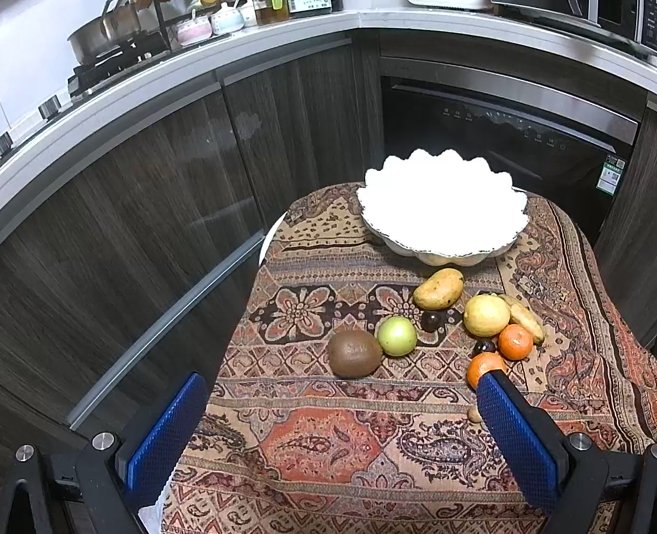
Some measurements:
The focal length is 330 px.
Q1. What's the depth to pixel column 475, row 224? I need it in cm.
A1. 53.0 cm

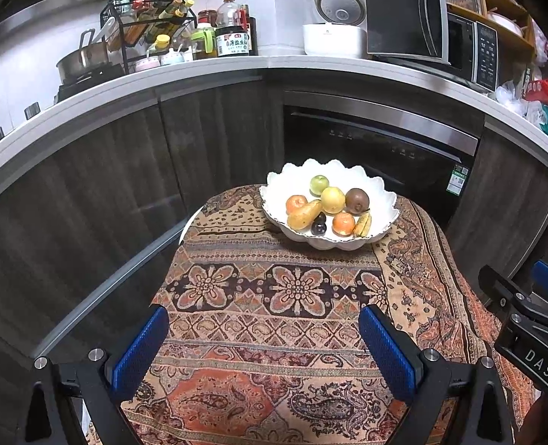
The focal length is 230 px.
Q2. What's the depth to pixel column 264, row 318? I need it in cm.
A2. 31.8 cm

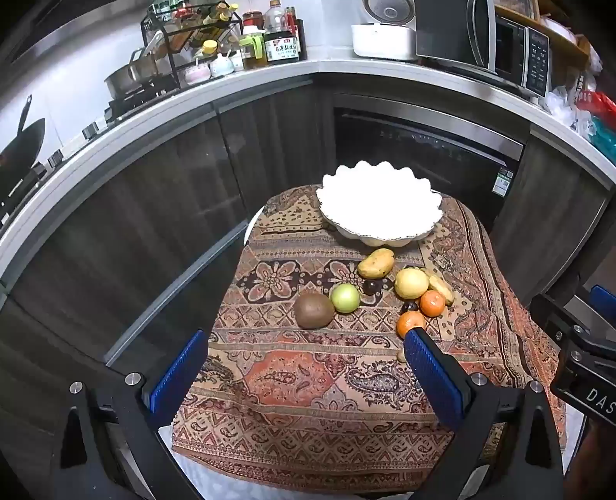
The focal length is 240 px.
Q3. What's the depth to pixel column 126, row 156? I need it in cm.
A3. 32.0 cm

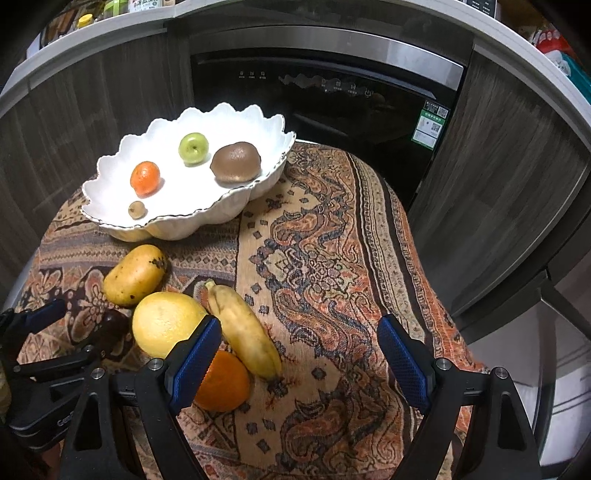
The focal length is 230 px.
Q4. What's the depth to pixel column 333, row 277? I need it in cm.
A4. 21.1 cm

